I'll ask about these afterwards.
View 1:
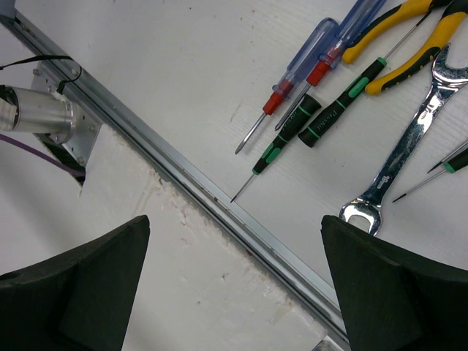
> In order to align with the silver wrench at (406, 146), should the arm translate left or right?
right
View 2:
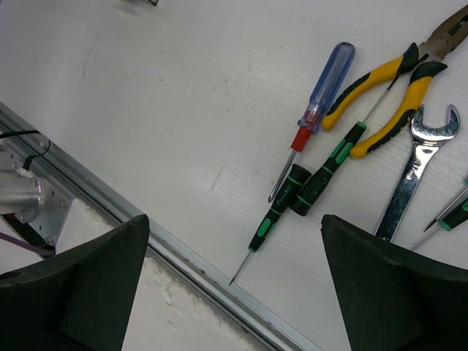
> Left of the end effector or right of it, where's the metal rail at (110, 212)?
left
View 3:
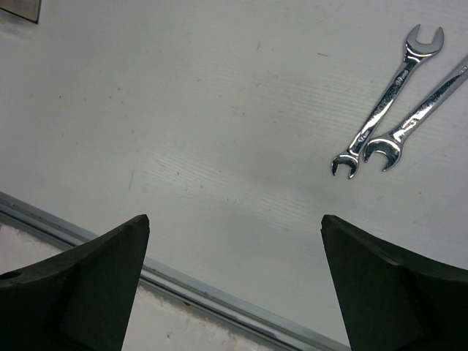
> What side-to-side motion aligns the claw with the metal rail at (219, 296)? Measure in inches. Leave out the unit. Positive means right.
-0.7
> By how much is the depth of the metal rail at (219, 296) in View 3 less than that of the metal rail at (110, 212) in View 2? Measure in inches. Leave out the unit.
2.1
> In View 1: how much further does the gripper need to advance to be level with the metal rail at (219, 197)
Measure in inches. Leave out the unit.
5.3
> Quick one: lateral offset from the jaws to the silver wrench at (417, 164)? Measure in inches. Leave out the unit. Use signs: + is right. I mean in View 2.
5.9
